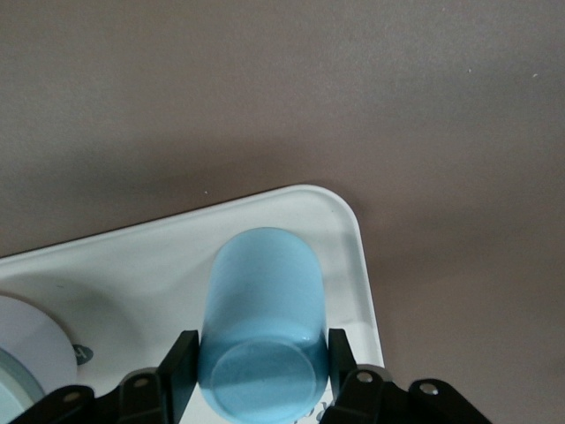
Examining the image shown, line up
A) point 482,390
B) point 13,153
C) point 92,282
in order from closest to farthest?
point 13,153 → point 92,282 → point 482,390

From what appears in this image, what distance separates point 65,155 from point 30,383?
0.394ft

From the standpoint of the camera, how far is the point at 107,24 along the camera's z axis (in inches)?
6.88

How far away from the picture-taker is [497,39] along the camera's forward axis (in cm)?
18.9

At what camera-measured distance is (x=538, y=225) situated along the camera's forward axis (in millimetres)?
224

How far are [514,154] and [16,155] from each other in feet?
0.959

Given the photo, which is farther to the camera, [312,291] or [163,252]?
[163,252]

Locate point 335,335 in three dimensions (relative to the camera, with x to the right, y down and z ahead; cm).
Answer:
(2.2, 5.2, 14.9)

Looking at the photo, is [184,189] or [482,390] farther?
[482,390]

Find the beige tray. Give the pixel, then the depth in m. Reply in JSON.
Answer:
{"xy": [115, 264], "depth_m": 0.210}

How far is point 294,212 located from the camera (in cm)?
20.8

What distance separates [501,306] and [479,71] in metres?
0.158

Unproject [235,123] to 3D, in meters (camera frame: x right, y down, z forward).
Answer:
(-0.028, -0.052, 0.193)

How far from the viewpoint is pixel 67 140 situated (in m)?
0.189

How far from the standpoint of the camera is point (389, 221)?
0.708ft

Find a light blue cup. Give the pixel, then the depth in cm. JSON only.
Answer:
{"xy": [263, 331], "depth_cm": 13.3}

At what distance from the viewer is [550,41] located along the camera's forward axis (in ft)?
0.628

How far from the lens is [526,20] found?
188 mm

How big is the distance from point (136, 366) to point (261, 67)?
20.8 cm
